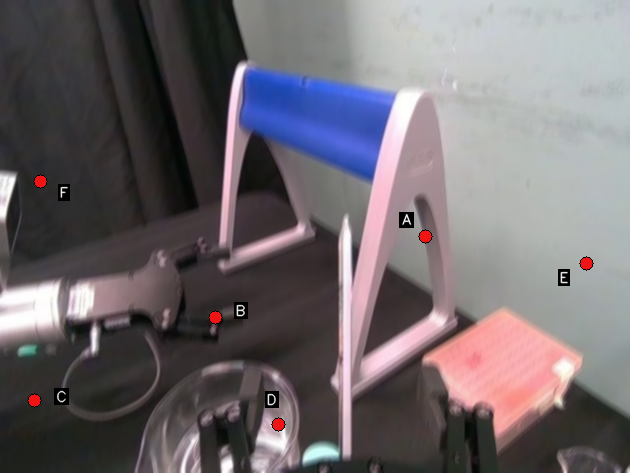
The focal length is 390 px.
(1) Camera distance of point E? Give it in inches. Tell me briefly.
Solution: Point E lies at roughly 23.1 inches from the camera.
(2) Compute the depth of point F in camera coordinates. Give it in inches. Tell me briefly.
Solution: Measured from the camera, point F is 41.7 inches away.
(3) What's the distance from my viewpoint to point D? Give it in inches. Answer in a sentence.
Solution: Relative to the camera, point D sits at a depth of 11.0 inches.
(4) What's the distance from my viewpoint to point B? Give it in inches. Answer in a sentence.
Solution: The image puts point B at a depth of 13.7 inches.
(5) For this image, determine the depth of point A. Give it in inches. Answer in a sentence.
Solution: The distance between the lens and point A is 14.6 inches.
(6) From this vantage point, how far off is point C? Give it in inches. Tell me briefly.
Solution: The camera depth at point C is 15.7 inches.
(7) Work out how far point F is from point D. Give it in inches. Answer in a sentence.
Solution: Going straight from point F to point D covers 43.8 inches.
